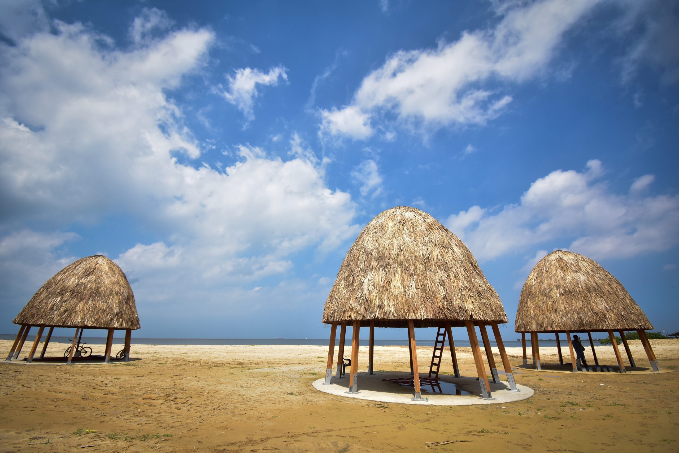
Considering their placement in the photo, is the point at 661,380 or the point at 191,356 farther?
the point at 191,356

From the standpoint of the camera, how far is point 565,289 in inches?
699

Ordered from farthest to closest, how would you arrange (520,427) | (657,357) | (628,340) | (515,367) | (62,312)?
(628,340) → (657,357) → (515,367) → (62,312) → (520,427)

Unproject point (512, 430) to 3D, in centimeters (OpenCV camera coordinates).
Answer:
(386, 455, 764)

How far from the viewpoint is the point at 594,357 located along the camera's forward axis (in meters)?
21.2

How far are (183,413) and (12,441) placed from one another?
3.35m

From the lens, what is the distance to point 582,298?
1723cm

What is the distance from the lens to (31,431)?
22.9ft

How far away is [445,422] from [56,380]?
560 inches

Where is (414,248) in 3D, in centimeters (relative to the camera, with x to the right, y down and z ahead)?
(258, 76, 1172)

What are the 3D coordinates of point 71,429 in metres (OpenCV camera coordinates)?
(-5.68, 4.30, 7.25)

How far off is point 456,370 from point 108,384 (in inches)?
557

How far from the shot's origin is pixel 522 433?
24.4ft

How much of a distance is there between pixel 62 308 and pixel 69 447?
46.7 ft

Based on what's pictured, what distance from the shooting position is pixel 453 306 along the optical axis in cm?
1042

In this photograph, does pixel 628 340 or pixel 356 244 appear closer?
pixel 356 244

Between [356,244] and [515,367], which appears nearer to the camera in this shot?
[356,244]

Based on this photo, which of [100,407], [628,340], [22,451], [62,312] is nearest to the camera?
[22,451]

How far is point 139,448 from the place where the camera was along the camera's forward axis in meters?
6.26

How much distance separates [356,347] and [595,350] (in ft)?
129

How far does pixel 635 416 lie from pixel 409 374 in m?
9.49

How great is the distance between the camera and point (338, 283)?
513 inches

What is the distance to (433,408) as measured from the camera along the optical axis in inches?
376
